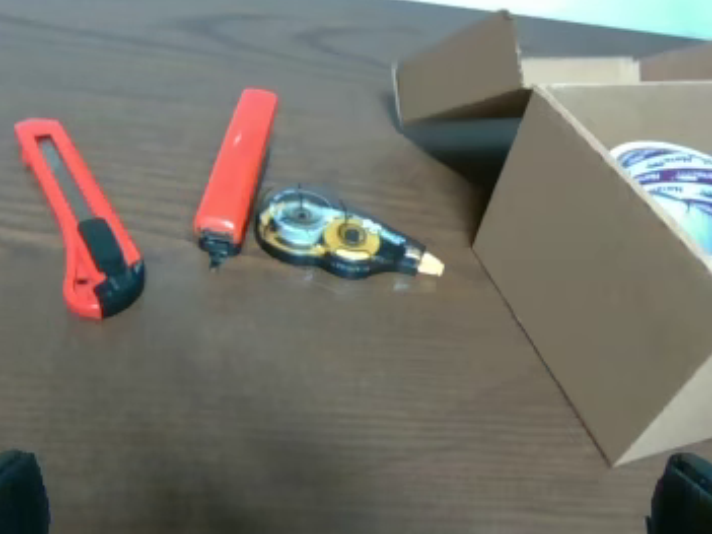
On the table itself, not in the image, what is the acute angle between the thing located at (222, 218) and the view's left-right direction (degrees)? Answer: 84
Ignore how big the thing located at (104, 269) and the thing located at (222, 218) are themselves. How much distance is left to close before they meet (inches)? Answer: 1.0
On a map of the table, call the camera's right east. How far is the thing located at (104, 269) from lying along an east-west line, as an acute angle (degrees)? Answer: 61
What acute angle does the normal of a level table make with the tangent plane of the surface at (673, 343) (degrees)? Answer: 4
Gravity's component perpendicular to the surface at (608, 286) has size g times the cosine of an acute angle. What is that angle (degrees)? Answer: 90
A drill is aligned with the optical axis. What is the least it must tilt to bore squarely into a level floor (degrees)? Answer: 46
